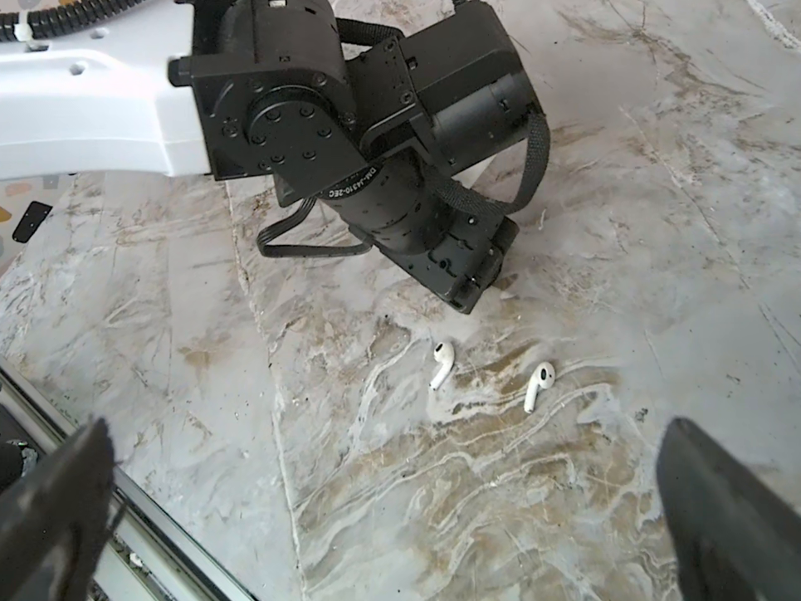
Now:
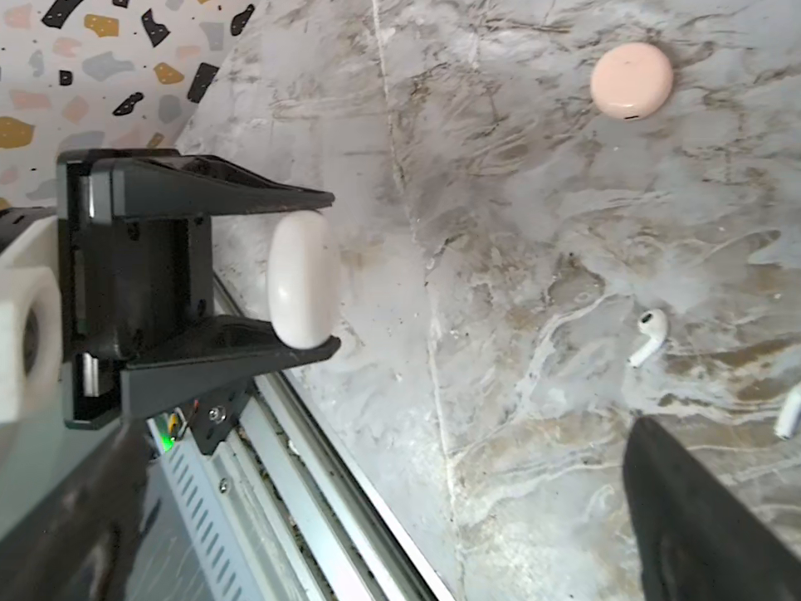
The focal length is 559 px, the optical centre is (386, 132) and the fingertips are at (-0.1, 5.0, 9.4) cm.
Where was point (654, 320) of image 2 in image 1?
[444, 349]
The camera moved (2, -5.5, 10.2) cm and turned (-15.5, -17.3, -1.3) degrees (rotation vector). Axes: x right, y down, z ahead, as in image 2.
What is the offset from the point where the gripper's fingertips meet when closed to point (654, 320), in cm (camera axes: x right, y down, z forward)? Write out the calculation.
In image 1: (444, 349)
Lens distortion: small
Corrected for the turn = (444, 349) rotated by (15.5, 17.3, 1.3) degrees = (613, 200)
Shift in y = 200 - 320 = -120 px
Pixels from centre = 200 - 132 = 68 px
Depth = (focal length · move down - pixels from centre · move ahead) / shift = (559 · (-5.5) - 68 · 10.2) / (-120) = (-3074.5 - 693.6) / (-120) = -3768.1 / (-120) = 31.4 cm
Right of the camera ≈ 15.1 cm
Down from the camera ≈ 9.9 cm
From the fingertips = (right, down, depth) - fingertips = (15.1, 9.9, 31.4) - (-0.1, 5.0, 9.4) = (15.2, 4.9, 22.0) cm
Would closing now pinch that exact spot? no
